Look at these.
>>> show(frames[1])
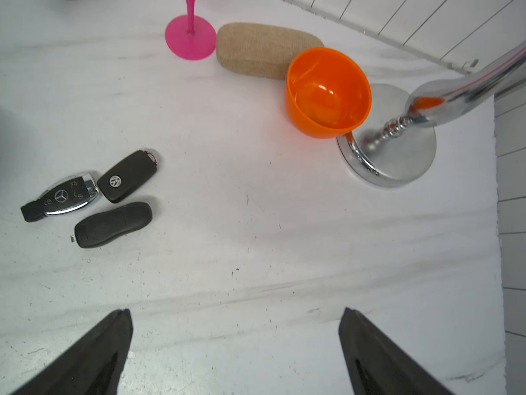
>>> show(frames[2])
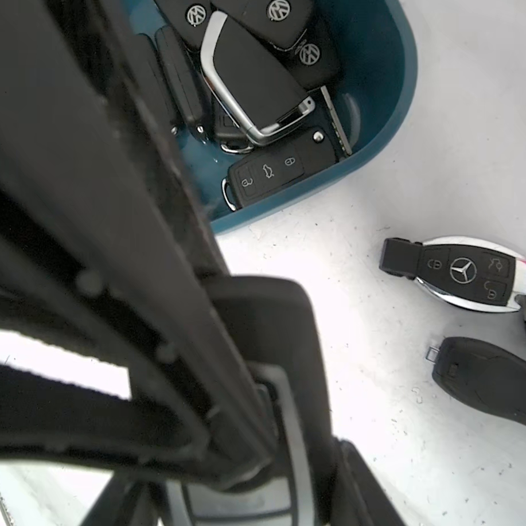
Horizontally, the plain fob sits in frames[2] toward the right.
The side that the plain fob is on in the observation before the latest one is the left.
